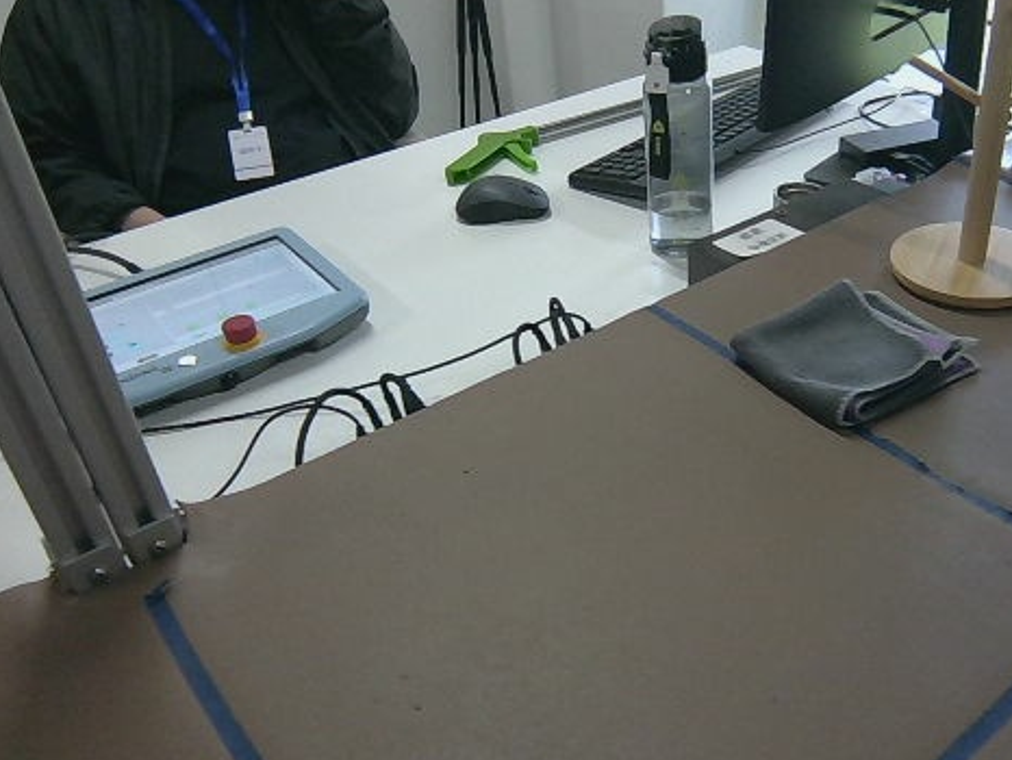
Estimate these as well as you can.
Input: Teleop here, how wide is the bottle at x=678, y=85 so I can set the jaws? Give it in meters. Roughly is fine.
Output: 0.07 meters
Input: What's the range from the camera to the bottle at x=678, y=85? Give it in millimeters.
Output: 972 millimeters
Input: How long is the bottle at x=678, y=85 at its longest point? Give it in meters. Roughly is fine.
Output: 0.24 meters
